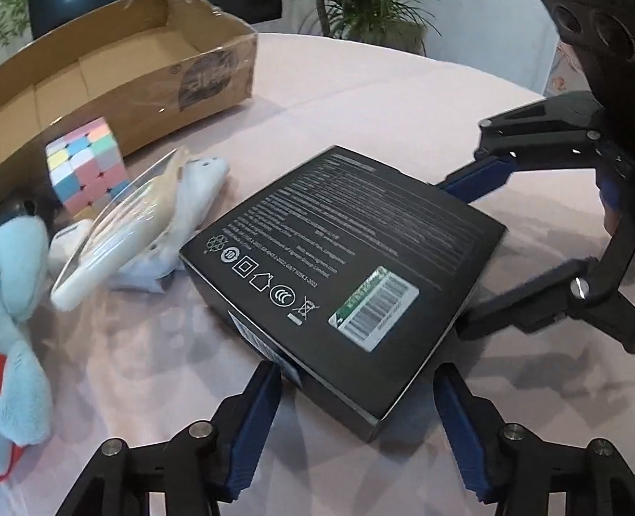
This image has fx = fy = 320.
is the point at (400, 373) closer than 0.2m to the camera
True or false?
True.
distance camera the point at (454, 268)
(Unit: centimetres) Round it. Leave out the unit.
11
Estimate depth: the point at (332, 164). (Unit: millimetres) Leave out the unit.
159
